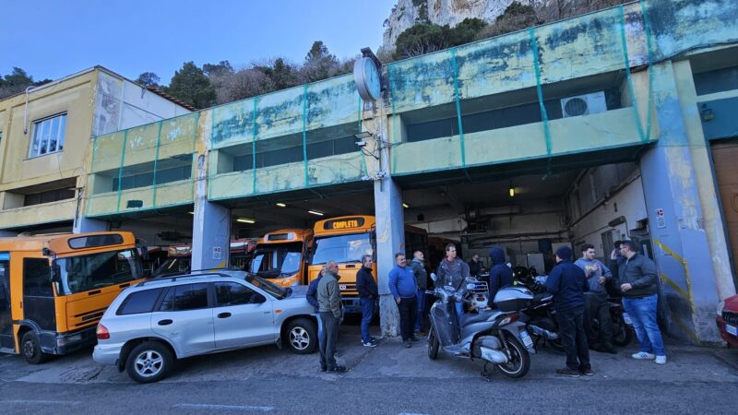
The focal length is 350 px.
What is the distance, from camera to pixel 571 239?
17469 mm

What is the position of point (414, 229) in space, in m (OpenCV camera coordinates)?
(1.61, 0.76, 12.42)

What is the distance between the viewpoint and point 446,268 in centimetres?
777

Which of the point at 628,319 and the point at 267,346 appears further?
the point at 267,346

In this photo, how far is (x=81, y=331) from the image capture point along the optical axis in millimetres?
7855

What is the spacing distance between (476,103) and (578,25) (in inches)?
108

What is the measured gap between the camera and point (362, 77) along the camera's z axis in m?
8.75

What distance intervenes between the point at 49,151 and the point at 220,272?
1438cm

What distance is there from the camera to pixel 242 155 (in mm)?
12547

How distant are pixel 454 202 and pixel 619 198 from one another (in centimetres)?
778

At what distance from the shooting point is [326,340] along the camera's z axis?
6.01 meters

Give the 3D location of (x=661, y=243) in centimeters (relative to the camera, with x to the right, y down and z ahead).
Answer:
(596, 72, 719)

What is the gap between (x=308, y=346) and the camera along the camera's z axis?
700 centimetres

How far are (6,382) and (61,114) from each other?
13.4 m

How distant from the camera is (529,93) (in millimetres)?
8875

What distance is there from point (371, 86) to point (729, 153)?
7.62 m

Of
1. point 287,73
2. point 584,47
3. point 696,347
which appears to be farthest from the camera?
point 287,73

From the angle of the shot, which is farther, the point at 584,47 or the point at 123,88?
the point at 123,88

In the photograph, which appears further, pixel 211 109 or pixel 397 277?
pixel 211 109

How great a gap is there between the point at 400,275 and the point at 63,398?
240 inches

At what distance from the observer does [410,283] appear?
23.5 ft

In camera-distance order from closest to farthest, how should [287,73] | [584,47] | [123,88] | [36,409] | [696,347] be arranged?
[36,409]
[696,347]
[584,47]
[123,88]
[287,73]

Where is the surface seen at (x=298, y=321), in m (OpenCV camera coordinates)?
(-1.41, 2.28, 7.05)
